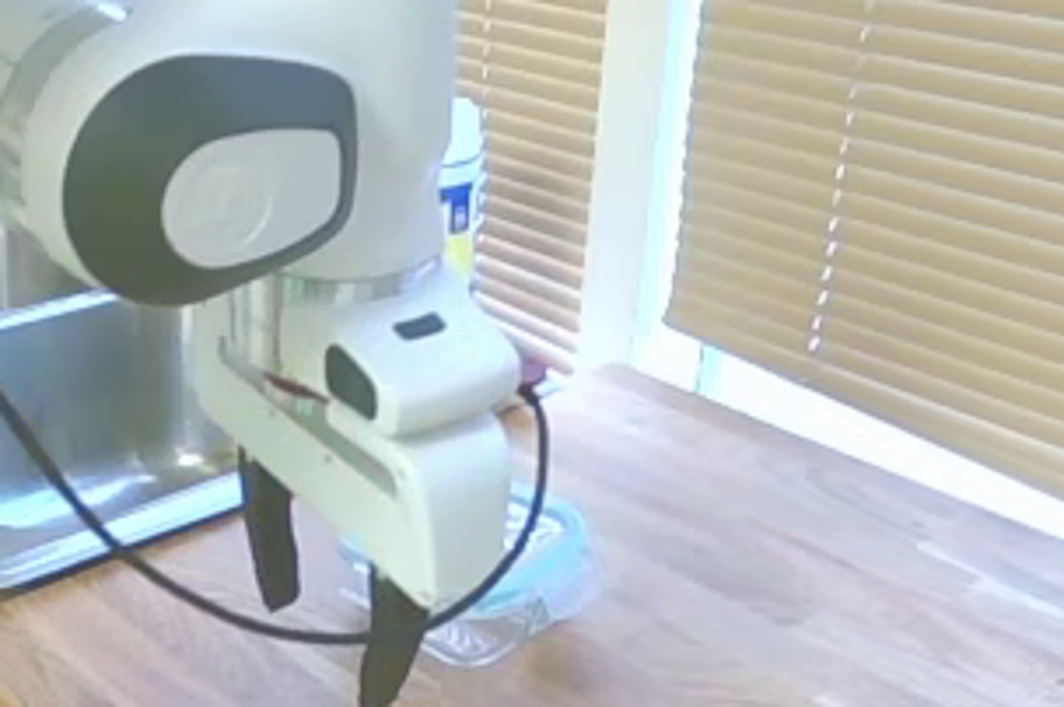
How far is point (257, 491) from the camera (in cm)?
67.6
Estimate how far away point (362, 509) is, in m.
0.58
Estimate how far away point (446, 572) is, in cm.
54.6
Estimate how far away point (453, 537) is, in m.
0.54
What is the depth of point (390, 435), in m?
0.51
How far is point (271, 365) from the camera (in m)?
0.56
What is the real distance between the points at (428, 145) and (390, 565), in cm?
16.8
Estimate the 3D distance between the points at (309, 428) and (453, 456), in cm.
9.0
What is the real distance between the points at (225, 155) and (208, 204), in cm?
1.7
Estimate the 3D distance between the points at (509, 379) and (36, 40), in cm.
20.8
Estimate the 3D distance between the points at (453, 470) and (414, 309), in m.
0.07
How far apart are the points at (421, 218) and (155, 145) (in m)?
0.13
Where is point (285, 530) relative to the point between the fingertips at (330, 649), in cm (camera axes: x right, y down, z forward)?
-2.2, -5.9, -0.2
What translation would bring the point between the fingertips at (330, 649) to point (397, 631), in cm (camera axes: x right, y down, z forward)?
3.1, -1.4, -6.8
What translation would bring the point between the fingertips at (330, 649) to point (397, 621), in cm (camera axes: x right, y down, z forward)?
3.1, -1.9, -7.4
